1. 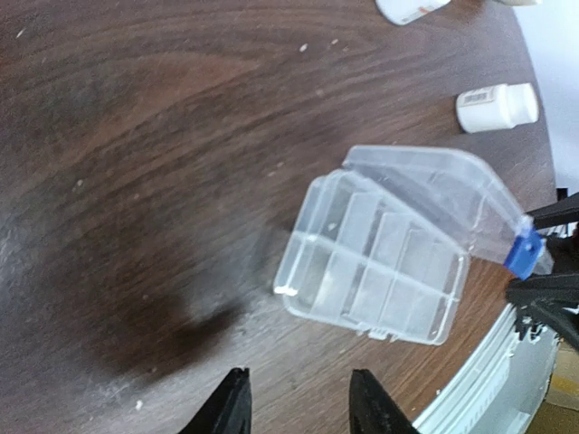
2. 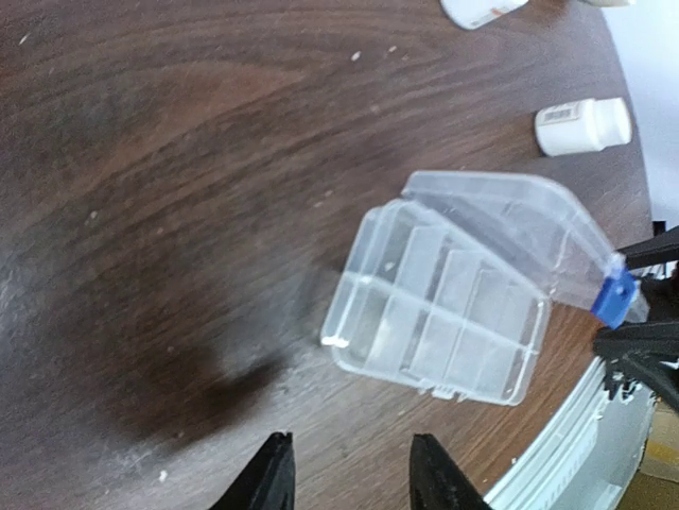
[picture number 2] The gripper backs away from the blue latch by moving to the left.
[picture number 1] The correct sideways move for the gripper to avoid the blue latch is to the left.
